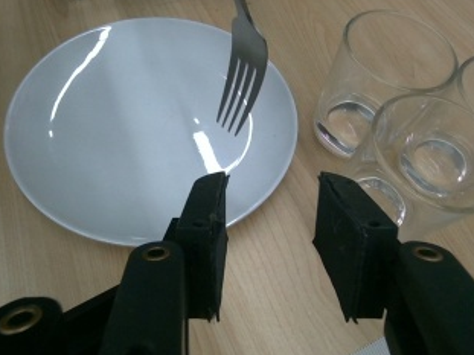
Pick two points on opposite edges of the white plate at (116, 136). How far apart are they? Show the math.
Real span ~ 19.8 cm
Opposite edges: (8, 159), (291, 97)
Span in the image = sqrt((291 - 8)**2 + (159 - 97)**2) = 290 px
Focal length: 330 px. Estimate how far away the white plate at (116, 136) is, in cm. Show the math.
Depth = focal length * real span / span in the image = 330 * 19.8 / 290 = 22.5 cm
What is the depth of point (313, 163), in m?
0.26
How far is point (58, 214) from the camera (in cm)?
19.4
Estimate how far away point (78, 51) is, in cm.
26.1
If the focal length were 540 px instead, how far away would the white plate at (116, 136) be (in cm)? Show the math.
Depth = focal length * real span / span in the image = 540 * 19.8 / 290 = 36.9 cm
